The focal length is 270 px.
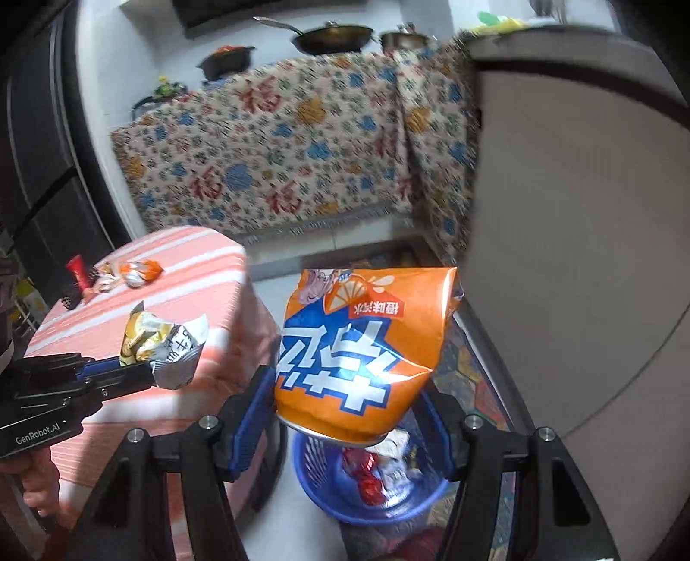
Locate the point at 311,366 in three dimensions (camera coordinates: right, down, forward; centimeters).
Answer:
(-1.1, 2.7, 10.1)

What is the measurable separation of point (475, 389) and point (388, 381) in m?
0.69

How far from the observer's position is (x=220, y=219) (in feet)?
2.75

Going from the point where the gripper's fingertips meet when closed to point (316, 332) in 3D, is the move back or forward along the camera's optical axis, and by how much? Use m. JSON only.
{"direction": "back", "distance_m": 0.021}

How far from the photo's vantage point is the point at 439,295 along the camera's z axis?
0.302 ft

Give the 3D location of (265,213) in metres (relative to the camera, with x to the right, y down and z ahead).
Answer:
(-0.258, -0.291, 0.856)

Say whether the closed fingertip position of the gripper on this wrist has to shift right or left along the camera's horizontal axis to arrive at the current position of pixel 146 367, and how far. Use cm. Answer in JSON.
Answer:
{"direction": "left", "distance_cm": 12.1}

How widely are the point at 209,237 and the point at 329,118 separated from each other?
20.54 inches

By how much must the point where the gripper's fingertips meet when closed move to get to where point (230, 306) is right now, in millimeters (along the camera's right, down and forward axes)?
(-139, -26, 183)

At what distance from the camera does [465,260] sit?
0.71 m

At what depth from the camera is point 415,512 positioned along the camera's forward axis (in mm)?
266

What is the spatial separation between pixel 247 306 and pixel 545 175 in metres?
0.56

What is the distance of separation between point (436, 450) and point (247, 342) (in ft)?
1.32

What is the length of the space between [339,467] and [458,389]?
37.5cm

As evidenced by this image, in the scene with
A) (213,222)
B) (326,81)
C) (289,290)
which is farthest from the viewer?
(289,290)

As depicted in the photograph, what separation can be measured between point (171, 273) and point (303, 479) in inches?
15.44

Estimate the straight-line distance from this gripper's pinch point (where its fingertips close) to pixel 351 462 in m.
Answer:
0.51

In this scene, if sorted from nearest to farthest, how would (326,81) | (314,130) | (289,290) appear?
(326,81) < (314,130) < (289,290)

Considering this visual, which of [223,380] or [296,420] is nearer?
[296,420]

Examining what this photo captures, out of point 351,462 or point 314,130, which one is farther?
point 314,130

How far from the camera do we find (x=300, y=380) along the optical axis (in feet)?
0.33

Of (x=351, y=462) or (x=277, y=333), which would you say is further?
(x=277, y=333)

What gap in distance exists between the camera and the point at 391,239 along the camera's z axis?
1042mm

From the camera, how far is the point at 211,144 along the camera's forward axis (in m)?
0.65

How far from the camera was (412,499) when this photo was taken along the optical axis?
374 millimetres

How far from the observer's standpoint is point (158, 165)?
2.128 feet

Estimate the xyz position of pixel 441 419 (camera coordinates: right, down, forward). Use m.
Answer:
(0.034, 0.041, 0.078)
